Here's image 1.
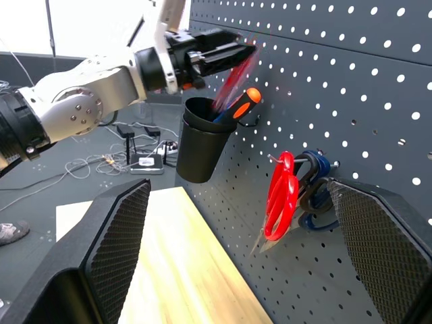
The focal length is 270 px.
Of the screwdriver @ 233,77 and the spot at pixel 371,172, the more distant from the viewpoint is the screwdriver @ 233,77.
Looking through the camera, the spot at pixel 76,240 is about 6.3 cm away.
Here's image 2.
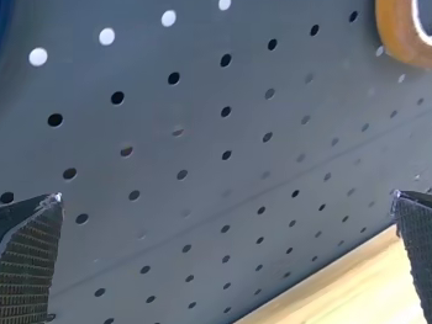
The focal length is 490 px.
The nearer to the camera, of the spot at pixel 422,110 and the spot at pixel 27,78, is the spot at pixel 27,78.
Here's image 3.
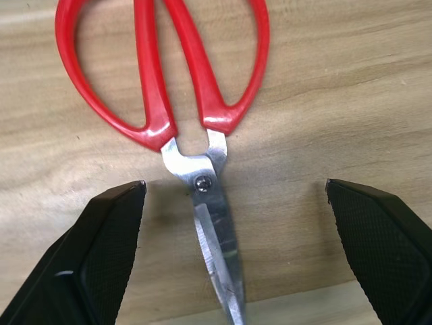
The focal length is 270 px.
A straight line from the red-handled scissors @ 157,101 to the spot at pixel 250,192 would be 5.3 cm long.
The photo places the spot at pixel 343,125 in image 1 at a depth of 25.4 cm.
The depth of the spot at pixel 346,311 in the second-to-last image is 31.1 cm.
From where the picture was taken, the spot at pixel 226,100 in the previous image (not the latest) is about 20.1 cm away.
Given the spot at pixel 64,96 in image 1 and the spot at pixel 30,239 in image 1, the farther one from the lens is the spot at pixel 30,239 in image 1.
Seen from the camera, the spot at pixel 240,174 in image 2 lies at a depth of 23.3 cm.
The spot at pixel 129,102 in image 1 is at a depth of 30.0 cm.
